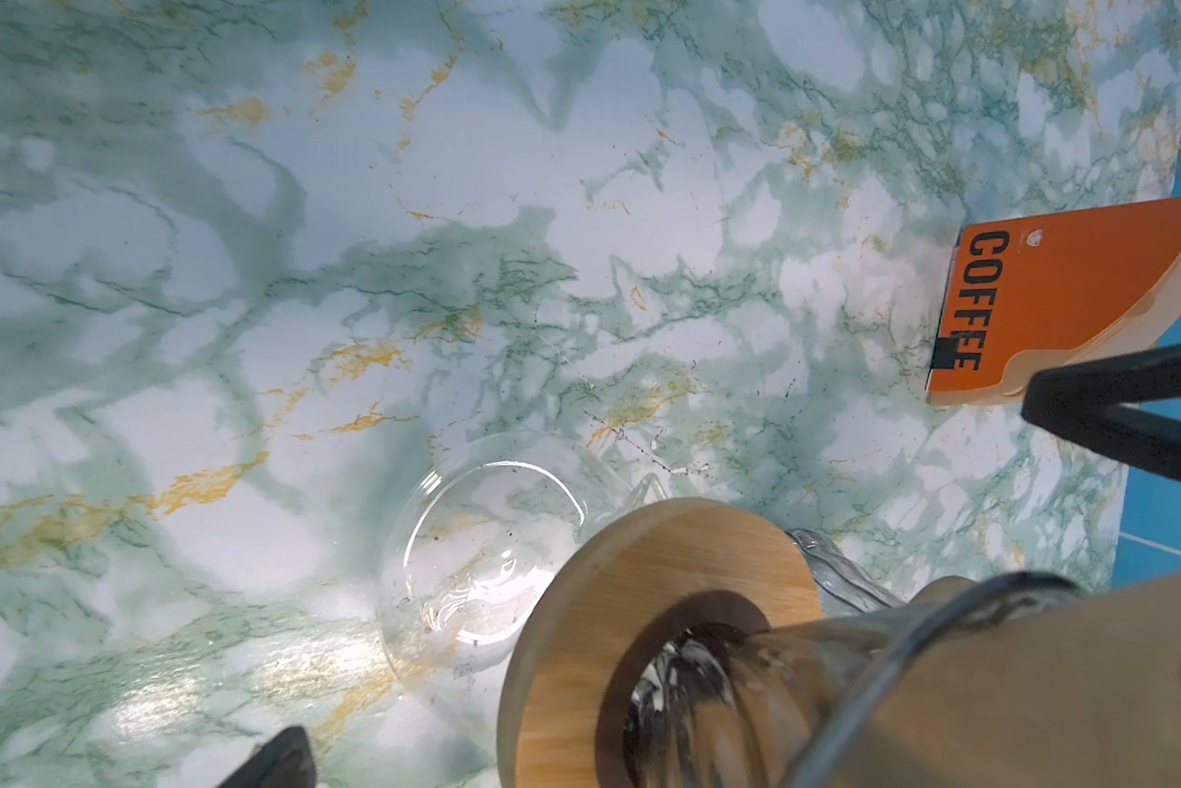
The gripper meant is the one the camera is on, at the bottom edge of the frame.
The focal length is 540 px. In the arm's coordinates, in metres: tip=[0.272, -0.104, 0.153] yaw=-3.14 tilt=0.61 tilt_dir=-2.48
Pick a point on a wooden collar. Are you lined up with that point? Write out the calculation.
Wooden collar: at (593, 657)
Spot straight below the gripper: (511, 686)
Gap right in the image ~ 0.019 m
Gap up in the image ~ 0.003 m
Image right, in the arm's axes = (cos(yaw), sin(yaw)) = (cos(-3.14), sin(-3.14)) = (-1.000, -0.002)
Image up, in the arm's axes = (-sin(yaw), cos(yaw)) = (0.002, -1.000)
Move = gap right * image right + gap up * image up = 0.019 * (-1.000, -0.002) + 0.003 * (0.002, -1.000) = (-0.019, -0.003) m
Target = tip + move = (0.272, -0.104) + (-0.019, -0.003) = (0.253, -0.107) m
Length of the move = sqrt((-0.019)**2 + (-0.003)**2) = 0.019 m
Lined up (within 0.02 m)? 0.019 < 0.02, so yes
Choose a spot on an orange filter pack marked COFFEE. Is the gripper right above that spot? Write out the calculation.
Orange filter pack marked COFFEE: at (1067, 291)
Spot straight below the gripper: (511, 686)
Gap right in the image ~ 0.380 m
Gap up in the image ~ 0.111 m
Image right, in the arm's axes = (cos(yaw), sin(yaw)) = (cos(-3.14), sin(-3.14)) = (-1.000, -0.002)
Image up, in the arm's axes = (-sin(yaw), cos(yaw)) = (0.002, -1.000)
Move = gap right * image right + gap up * image up = 0.380 * (-1.000, -0.002) + 0.111 * (0.002, -1.000) = (-0.380, -0.112) m
Target = tip + move = (0.272, -0.104) + (-0.380, -0.112) = (-0.108, -0.216) m
Length of the move = sqrt((-0.380)**2 + (-0.112)**2) = 0.396 m
Lined up (within 0.02 m)? 0.396 >= 0.02, so no
